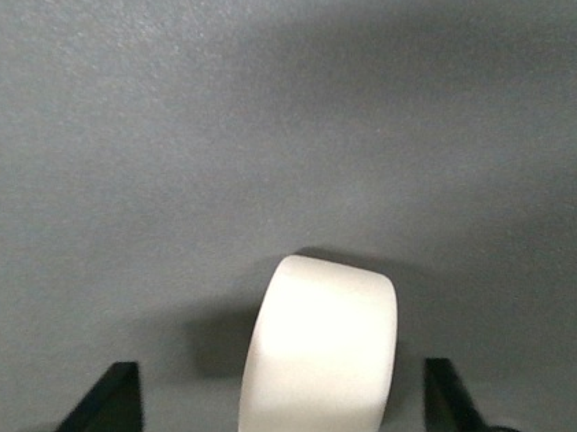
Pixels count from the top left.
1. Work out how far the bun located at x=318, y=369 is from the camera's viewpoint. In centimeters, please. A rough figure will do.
Somewhere near 13 cm.
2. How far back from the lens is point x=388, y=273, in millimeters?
Maybe 152 mm.
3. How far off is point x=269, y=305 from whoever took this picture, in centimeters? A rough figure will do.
Roughly 13 cm.
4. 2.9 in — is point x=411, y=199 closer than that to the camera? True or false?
false
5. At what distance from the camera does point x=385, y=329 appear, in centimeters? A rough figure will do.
13 cm from the camera.
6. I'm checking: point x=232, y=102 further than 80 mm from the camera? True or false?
true
